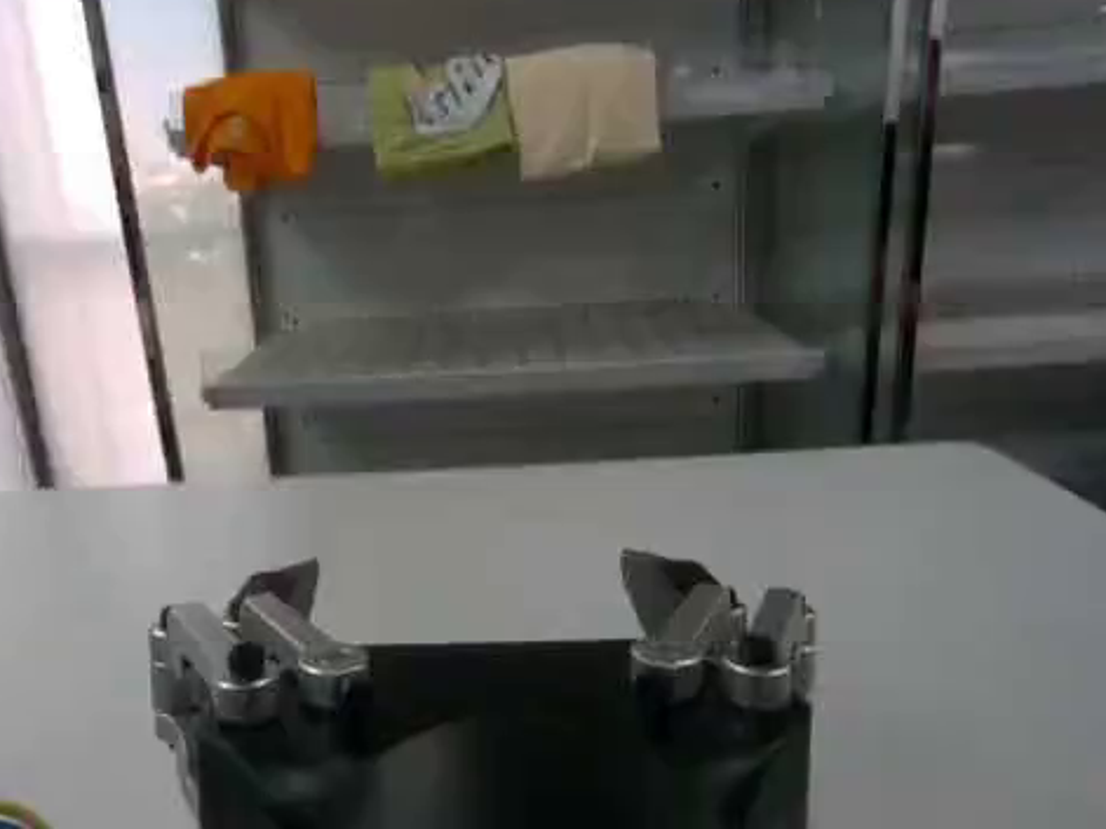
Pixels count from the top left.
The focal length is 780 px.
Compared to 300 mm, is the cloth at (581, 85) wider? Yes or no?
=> No
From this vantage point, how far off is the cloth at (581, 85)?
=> 100.9 cm
